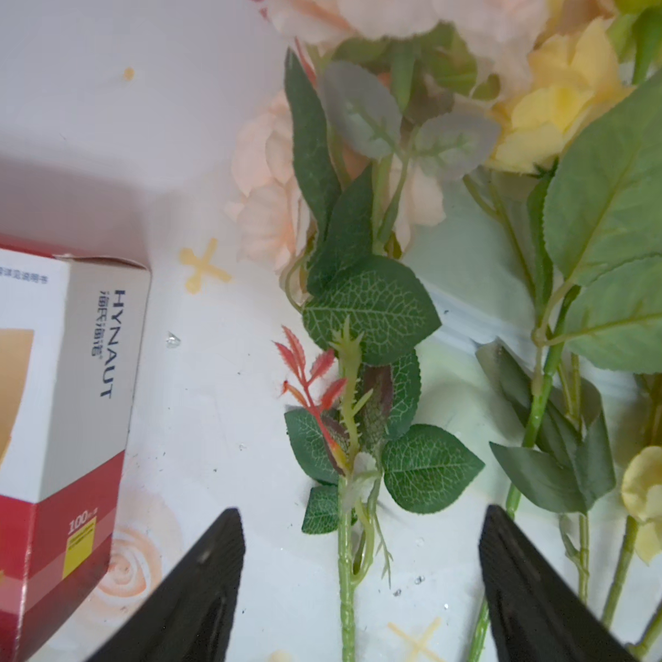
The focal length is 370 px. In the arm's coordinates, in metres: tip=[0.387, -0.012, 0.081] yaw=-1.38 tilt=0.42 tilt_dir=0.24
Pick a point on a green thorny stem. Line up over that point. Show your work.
Green thorny stem: at (544, 368)
Where the gripper would land: (370, 436)
Error right in the picture ≈ 0.069 m
Error up in the picture ≈ 0.029 m
Picture right, in the arm's axes = (cos(yaw), sin(yaw)) = (cos(-1.38), sin(-1.38)) = (0.190, -0.982)
Picture up, in the arm's axes = (-sin(yaw), cos(yaw)) = (0.982, 0.190)
Move = error right × picture right + error up × picture up = 0.069 × (0.190, -0.982) + 0.029 × (0.982, 0.190) = (0.042, -0.062) m
Target = tip + move = (0.387, -0.012) + (0.042, -0.062) = (0.429, -0.074) m
Length of the move = √(0.042² + (-0.062)²) = 0.075 m
Lined up before moving (within 0.02 m)? 0.075 ≥ 0.02, so no
